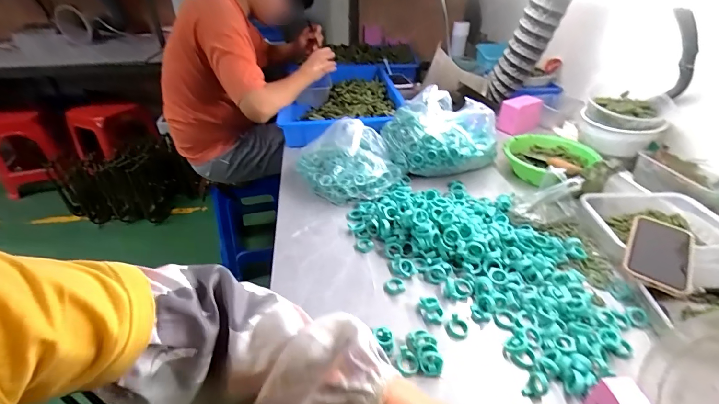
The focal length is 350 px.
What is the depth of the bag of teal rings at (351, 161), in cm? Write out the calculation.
Endpoints: (315, 192), (382, 138)
True span ≈ 19.0 cm
Apparent span = √((382 - 315)² + (192 - 138)²) = 86 px
Depth = focal length · true span / apparent span = 350 · 19.0 / 86 = 77.3 cm
